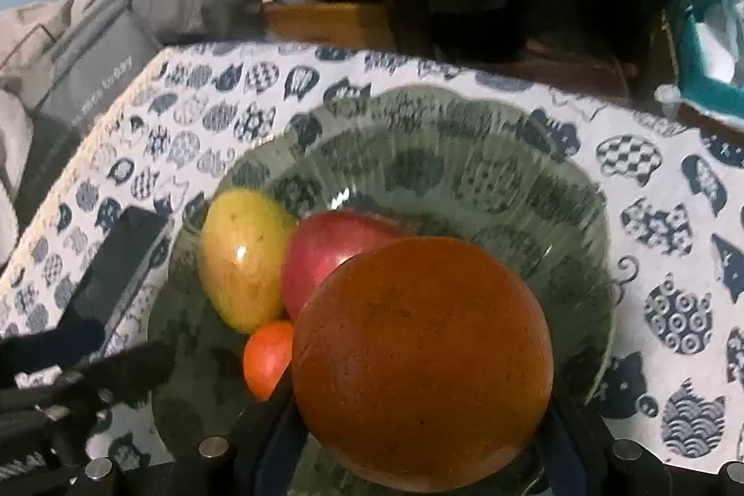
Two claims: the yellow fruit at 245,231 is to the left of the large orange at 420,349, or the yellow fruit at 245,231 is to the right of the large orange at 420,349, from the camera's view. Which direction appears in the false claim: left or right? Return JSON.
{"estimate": "right"}

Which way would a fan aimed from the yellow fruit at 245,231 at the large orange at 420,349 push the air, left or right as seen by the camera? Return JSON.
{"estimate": "right"}

